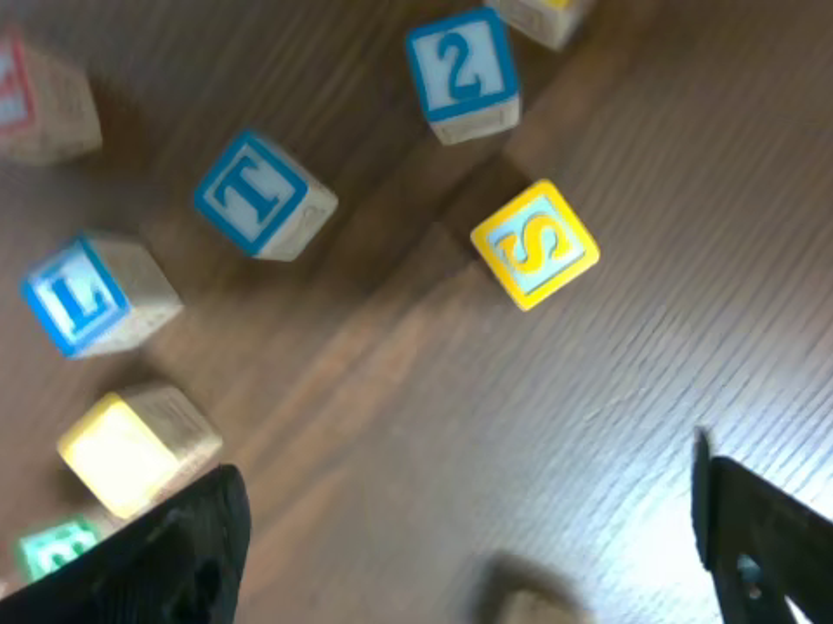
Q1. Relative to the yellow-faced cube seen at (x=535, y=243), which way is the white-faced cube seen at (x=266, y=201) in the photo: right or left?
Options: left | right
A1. left

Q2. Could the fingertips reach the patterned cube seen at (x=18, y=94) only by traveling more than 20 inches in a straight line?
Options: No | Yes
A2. No

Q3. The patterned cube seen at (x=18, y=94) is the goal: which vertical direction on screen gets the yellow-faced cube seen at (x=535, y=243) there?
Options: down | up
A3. up

